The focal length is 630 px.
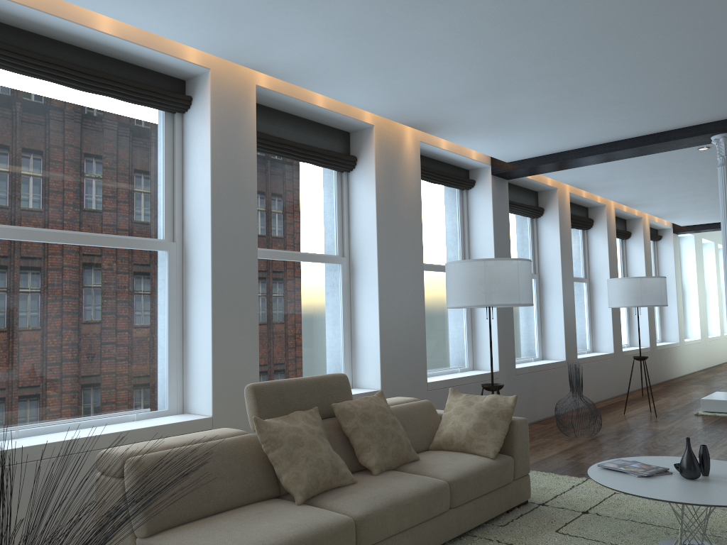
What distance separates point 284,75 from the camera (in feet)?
14.4

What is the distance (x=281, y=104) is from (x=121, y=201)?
1.55 metres

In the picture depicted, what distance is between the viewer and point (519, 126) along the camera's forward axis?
5719 millimetres

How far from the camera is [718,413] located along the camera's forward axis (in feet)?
25.6

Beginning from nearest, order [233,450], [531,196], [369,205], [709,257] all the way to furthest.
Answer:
[233,450] → [369,205] → [531,196] → [709,257]

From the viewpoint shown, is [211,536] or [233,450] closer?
[211,536]

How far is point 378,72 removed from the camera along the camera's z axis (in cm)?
438

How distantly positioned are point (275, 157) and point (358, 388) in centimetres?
212

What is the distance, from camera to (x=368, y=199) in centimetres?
560

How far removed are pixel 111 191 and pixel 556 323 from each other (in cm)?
625

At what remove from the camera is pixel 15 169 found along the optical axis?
11.9 feet

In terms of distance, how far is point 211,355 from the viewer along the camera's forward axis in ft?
13.5

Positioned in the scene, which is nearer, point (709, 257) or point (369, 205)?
point (369, 205)

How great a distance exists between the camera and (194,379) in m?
4.23

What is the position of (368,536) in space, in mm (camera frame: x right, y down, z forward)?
(25, 1240, 2960)

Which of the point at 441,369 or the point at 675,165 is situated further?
the point at 675,165

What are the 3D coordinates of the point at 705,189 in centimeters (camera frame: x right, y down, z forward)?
(480, -117, 885)

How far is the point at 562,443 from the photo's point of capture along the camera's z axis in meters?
6.31

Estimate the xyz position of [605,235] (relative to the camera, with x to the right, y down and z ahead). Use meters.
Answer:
(3.83, -0.59, 9.95)

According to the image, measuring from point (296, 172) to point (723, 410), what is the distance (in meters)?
6.12

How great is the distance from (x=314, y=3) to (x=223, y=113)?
1204mm

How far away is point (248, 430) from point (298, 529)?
1.67 meters

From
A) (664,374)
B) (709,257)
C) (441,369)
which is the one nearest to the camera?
(441,369)
